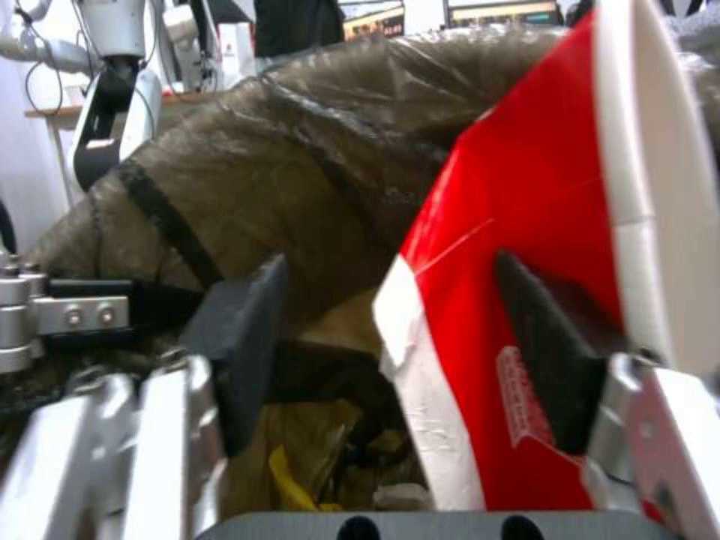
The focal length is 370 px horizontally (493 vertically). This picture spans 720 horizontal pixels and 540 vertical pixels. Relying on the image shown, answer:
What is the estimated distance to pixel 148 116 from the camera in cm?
140.0

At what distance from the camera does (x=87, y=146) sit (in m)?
1.256

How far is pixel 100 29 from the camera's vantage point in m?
1.386
